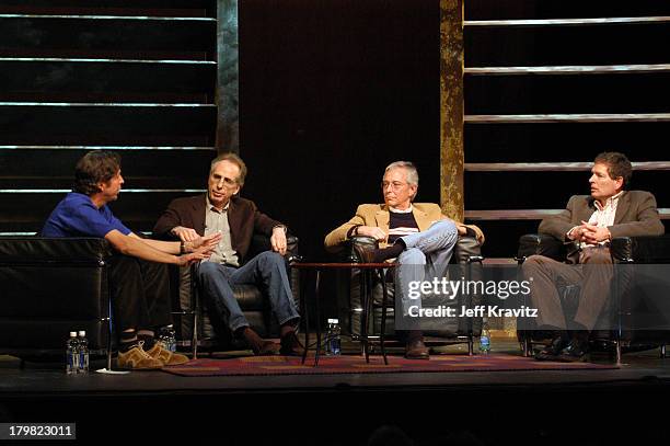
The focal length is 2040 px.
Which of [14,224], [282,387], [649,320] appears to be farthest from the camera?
[14,224]

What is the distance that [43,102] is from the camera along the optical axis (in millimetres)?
14229

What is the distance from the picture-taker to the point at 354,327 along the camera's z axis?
10.9m

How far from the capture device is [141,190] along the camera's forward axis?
13.4 meters

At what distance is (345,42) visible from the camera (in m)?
15.4

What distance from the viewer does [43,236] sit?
9.75 metres

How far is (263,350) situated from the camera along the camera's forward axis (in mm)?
10484

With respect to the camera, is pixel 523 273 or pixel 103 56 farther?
pixel 103 56

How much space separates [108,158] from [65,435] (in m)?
2.65

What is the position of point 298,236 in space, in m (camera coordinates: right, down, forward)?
(-0.28, 0.10, 15.35)

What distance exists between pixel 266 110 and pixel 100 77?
2264 millimetres

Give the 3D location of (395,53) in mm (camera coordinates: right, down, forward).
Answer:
(459, -1282, 15390)

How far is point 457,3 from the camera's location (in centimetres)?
1321

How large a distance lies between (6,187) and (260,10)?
9.25ft

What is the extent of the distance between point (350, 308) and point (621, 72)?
3639 mm

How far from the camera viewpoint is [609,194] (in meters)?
10.9

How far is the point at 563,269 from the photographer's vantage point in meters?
10.6

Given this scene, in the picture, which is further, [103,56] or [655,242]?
[103,56]

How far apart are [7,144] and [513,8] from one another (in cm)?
389

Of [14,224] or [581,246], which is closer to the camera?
[581,246]

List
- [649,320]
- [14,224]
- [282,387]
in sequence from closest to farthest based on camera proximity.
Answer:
[282,387], [649,320], [14,224]

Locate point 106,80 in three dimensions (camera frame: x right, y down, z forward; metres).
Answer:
(-1.50, -0.93, 13.34)

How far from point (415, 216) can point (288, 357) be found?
166 cm
